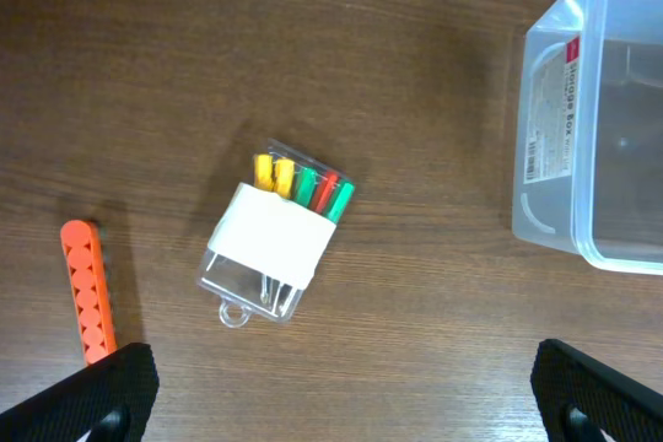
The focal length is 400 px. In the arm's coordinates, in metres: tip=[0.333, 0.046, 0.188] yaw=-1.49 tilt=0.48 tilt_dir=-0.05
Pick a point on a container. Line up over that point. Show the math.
Container: at (625, 194)
Where the gripper would land: (327, 272)
Gap right in the image ~ 0.234 m
Gap up in the image ~ 0.062 m
Image right, in the arm's axes = (cos(yaw), sin(yaw)) = (cos(-1.49), sin(-1.49)) = (0.081, -0.997)
Image up, in the arm's axes = (-sin(yaw), cos(yaw)) = (0.997, 0.081)
Move = gap right * image right + gap up * image up = 0.234 * (0.081, -0.997) + 0.062 * (0.997, 0.081) = (0.081, -0.228) m
New position = tip + move = (0.333, 0.046) + (0.081, -0.228) = (0.414, -0.182) m
Length of the move = sqrt(0.081**2 + (-0.228)**2) = 0.242 m
Lined up to begin with (within 0.02 m)? 0.242 >= 0.02, so no
